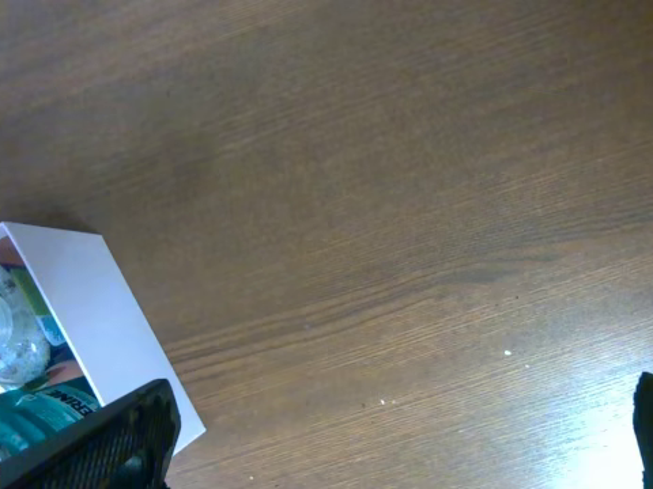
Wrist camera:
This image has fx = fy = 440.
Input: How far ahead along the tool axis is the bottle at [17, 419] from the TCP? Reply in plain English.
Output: Looks like 4.7 in.
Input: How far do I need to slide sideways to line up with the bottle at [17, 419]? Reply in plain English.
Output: 8.7 in to the left or so.
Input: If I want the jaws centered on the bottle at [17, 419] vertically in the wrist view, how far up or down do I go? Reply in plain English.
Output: Shift 5.2 in down to line up.
